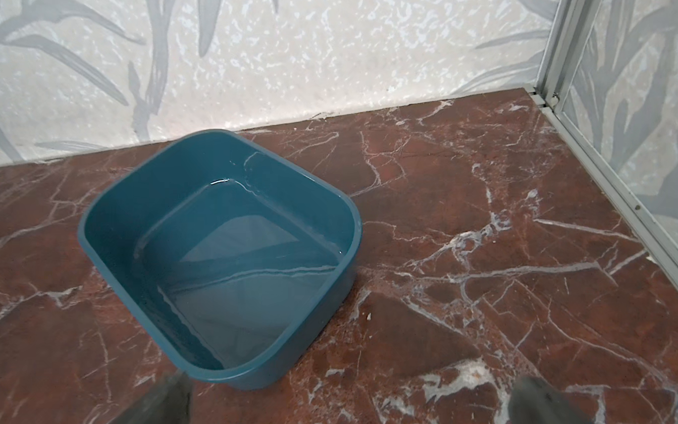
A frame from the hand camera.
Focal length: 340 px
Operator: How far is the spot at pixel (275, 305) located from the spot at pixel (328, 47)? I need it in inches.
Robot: 12.5 inches
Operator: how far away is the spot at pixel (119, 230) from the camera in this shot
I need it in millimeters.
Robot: 348 millimeters
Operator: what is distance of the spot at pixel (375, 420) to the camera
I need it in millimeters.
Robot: 246 millimeters
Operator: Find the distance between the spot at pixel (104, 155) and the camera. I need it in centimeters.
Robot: 48.8 centimeters
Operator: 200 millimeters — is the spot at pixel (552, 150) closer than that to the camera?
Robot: No
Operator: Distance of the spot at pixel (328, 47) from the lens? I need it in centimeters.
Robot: 44.8 centimeters
